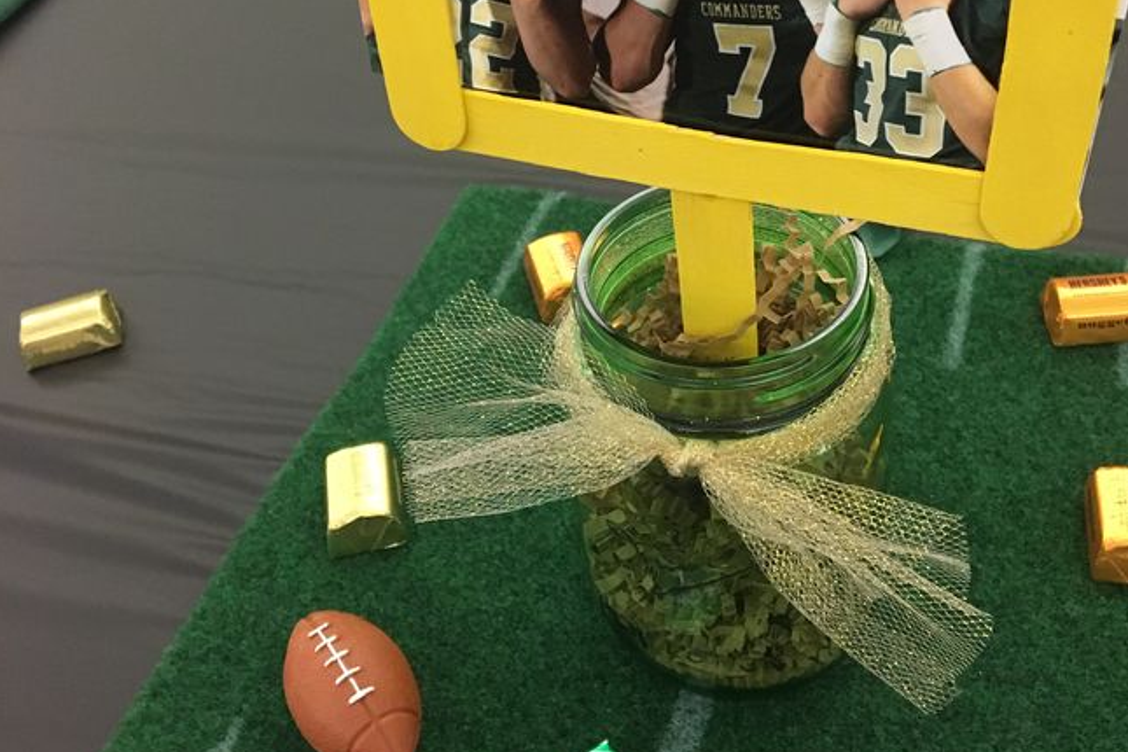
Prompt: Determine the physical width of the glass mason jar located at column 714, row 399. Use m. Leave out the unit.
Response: 0.07

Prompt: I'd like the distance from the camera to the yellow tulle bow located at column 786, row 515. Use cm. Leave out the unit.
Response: 43

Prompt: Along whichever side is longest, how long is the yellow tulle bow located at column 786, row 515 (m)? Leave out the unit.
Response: 0.14

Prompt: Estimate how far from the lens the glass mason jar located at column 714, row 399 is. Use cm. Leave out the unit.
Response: 43

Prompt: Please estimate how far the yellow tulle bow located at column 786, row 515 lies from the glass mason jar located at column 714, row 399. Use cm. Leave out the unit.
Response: 3

